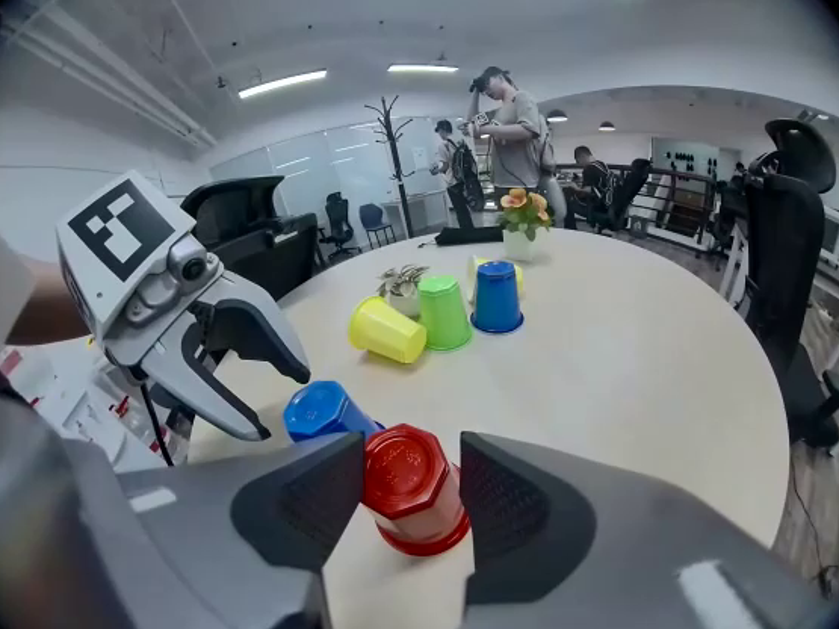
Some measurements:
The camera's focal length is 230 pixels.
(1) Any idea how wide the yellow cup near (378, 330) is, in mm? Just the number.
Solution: 51
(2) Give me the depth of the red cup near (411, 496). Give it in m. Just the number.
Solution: 0.086
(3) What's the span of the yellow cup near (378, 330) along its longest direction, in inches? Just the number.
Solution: 3.7
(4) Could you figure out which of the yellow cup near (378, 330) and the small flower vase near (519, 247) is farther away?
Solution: small flower vase
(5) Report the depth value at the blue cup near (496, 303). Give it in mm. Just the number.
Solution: 269
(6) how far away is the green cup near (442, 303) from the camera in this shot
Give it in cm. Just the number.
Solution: 25.4
